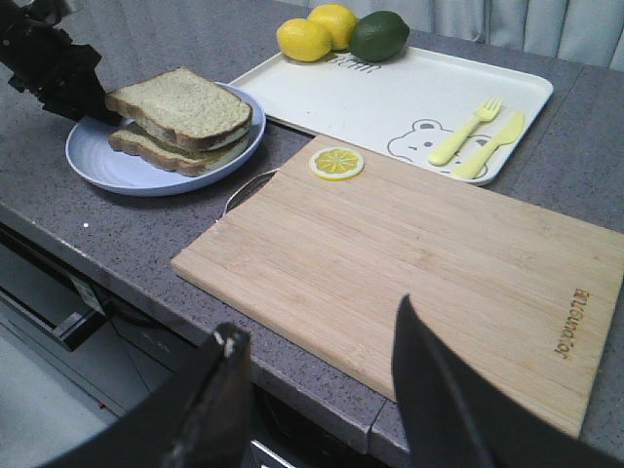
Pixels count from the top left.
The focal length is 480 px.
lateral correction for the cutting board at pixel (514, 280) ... Right.
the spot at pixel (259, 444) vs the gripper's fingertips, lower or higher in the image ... Lower.
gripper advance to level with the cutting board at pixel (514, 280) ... 25.2 centimeters.
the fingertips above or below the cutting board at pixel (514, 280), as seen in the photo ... Below.
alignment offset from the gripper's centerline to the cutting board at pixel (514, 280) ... Right: 16.1 centimeters, down: 10.9 centimeters.
